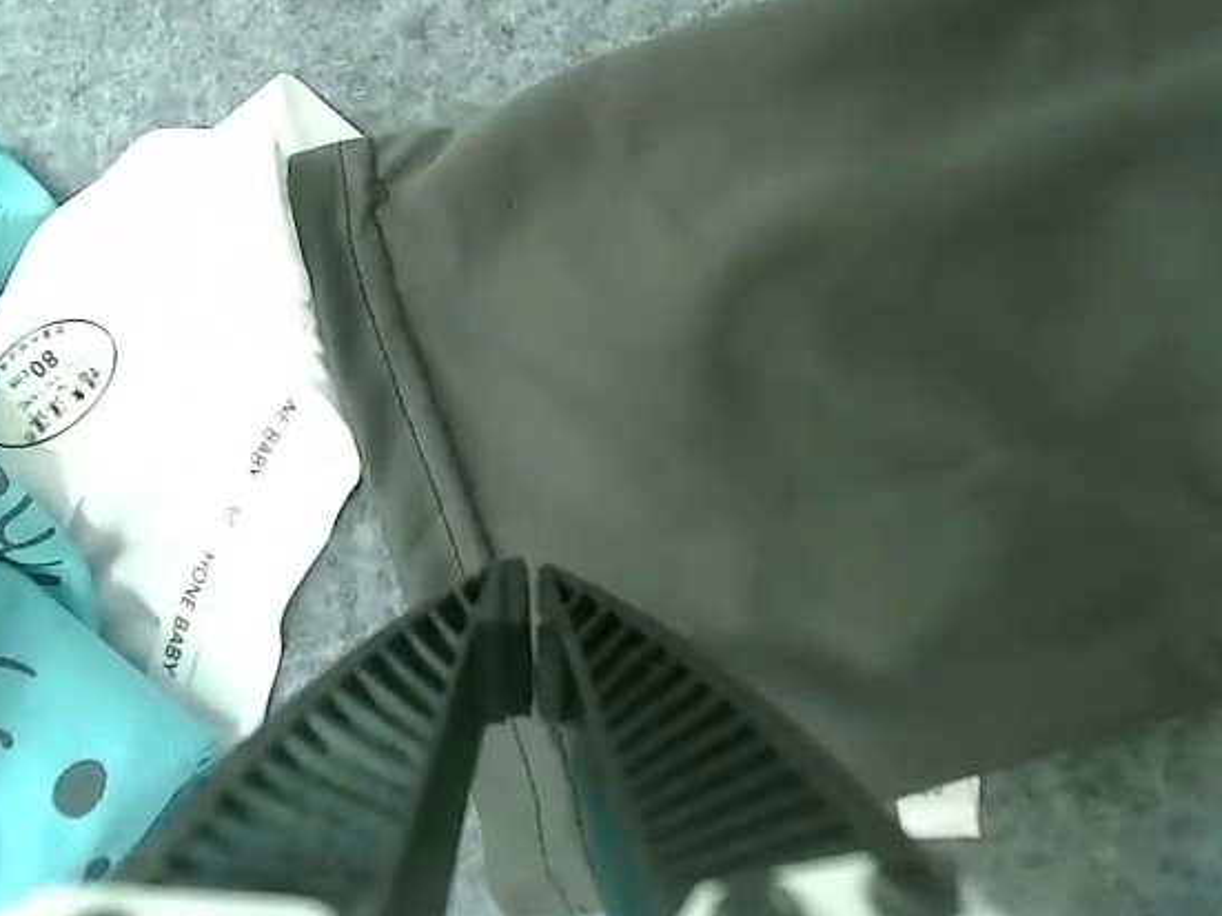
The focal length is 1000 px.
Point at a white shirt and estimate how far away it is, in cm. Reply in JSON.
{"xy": [169, 424], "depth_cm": 21.9}
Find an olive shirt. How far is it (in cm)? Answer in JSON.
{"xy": [810, 333], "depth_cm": 20.7}
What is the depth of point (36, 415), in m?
0.218
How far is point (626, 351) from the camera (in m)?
0.212
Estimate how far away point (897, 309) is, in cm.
20.4
